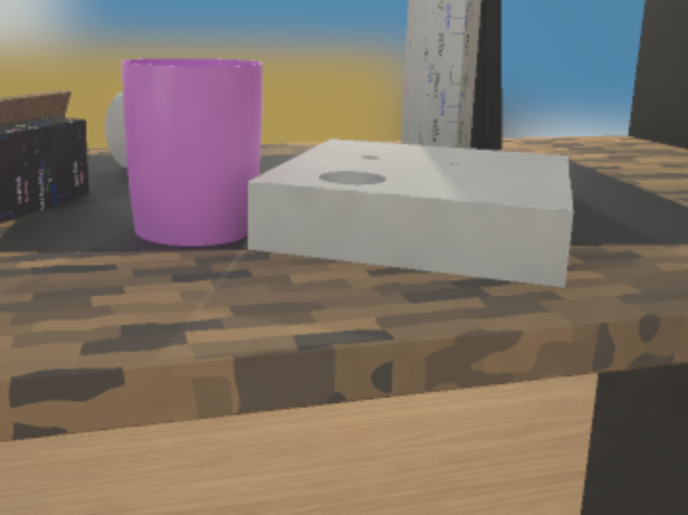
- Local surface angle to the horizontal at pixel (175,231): 84 degrees
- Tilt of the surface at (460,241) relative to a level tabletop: 90 degrees
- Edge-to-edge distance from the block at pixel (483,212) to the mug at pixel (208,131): 0.7 centimetres
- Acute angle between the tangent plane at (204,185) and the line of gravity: 3 degrees
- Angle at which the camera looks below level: 18 degrees
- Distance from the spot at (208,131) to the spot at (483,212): 16.6 centimetres
